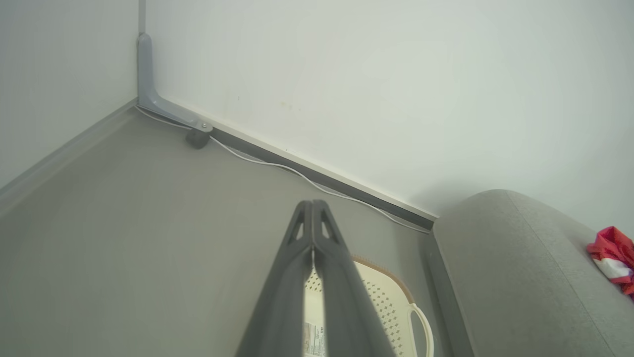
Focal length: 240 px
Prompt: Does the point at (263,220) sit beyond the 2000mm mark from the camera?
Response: no

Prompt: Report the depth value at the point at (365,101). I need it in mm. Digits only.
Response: 646

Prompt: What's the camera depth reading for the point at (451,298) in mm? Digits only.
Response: 604

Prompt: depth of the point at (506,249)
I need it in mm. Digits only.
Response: 519

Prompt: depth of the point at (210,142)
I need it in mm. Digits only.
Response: 749

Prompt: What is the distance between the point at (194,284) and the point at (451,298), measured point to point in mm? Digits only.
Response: 603

